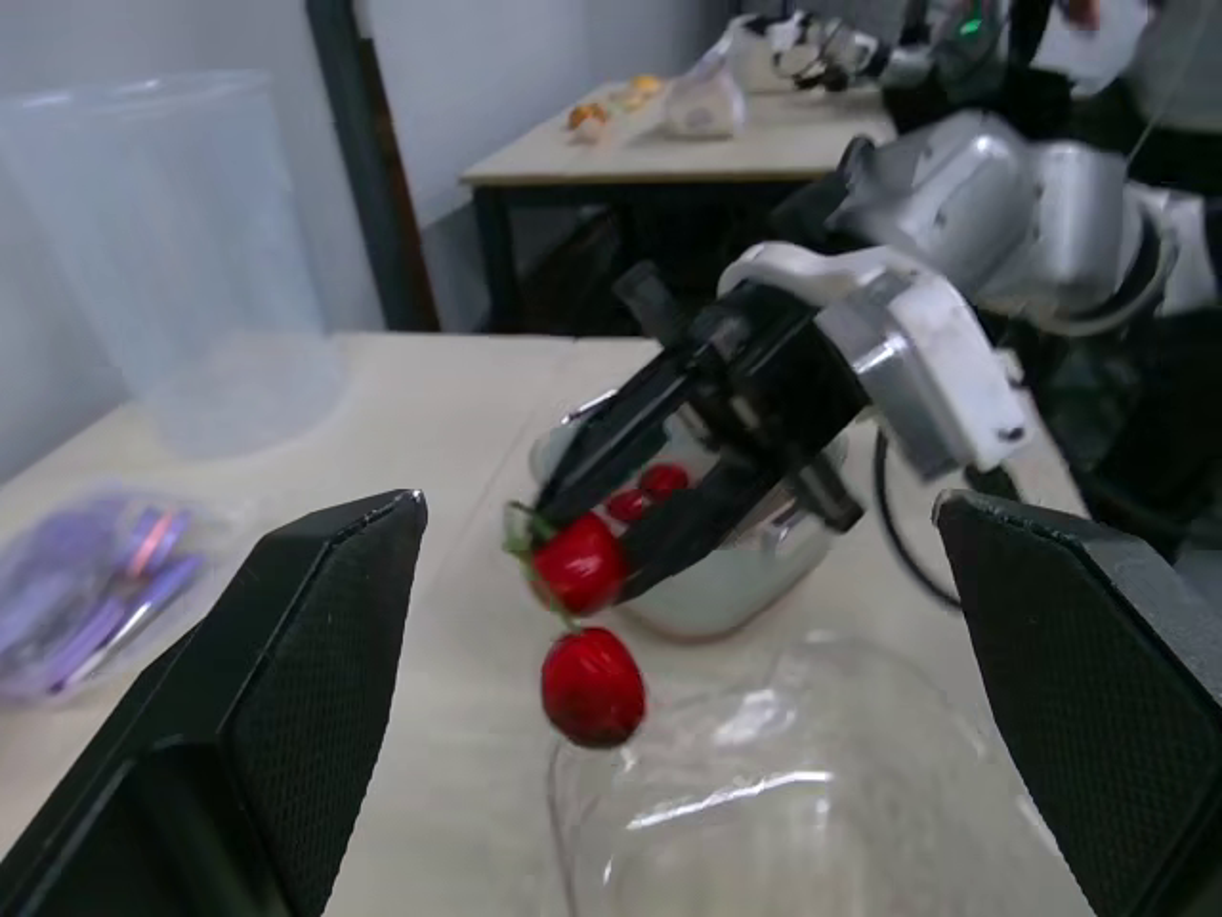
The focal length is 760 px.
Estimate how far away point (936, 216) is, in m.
0.240
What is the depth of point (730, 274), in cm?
23.7
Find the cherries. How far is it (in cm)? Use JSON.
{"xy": [579, 562], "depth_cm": 19.6}
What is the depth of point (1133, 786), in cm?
6.4
